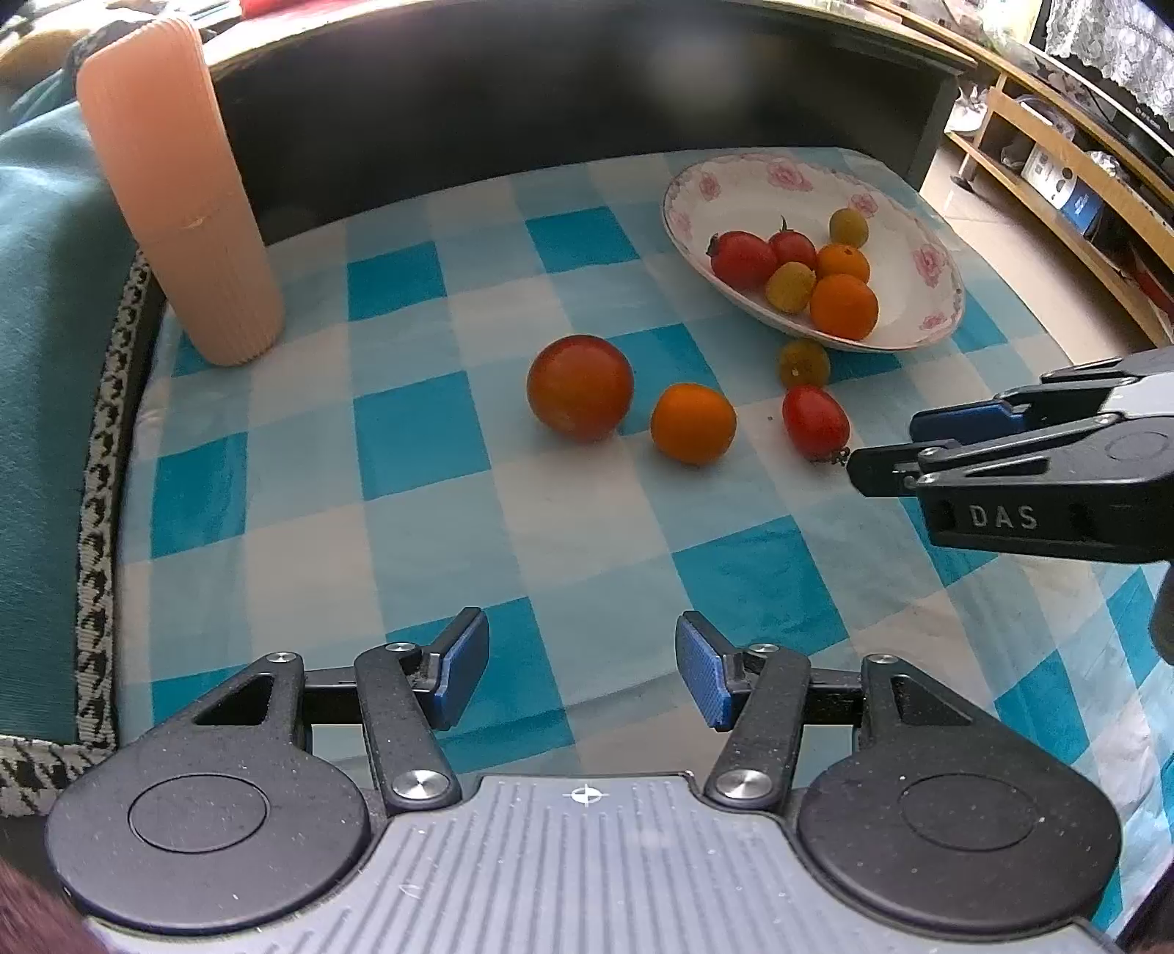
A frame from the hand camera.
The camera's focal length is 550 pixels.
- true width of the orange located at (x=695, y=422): 0.03 m
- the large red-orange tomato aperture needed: 0.04 m
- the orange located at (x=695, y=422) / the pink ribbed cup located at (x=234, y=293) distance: 0.23 m
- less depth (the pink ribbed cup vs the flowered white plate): the pink ribbed cup
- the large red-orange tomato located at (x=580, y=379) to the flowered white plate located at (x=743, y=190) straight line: 0.21 m
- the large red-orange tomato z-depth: 0.21 m
